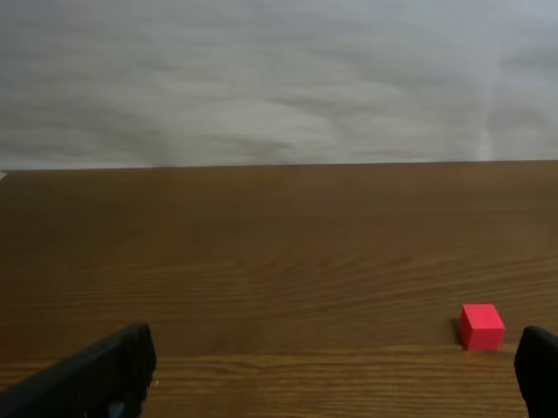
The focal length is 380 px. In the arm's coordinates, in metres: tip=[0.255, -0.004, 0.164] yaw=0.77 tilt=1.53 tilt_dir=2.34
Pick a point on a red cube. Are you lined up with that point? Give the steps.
Red cube: pixel (481, 324)
Where the gripper would land, going straight down: below the image
Gap right in the image ≈ 0.111 m
Gap up in the image ≈ 0.156 m
Image right, in the arm's axes = (cos(yaw), sin(yaw)) = (cos(0.77), sin(0.77)) = (0.718, 0.696)
Image up, in the arm's axes = (-sin(yaw), cos(yaw)) = (-0.696, 0.718)
Move = gap right · image right + gap up · image up = 0.111 · (0.718, 0.696) + 0.156 · (-0.696, 0.718) = (-0.029, 0.189) m
New position = tip + move = (0.255, -0.004) + (-0.029, 0.189) = (0.226, 0.185) m
Length of the move = √((-0.029)² + 0.189²) = 0.191 m
Lined up (within 0.02 m)? 0.191 ≥ 0.02, so no
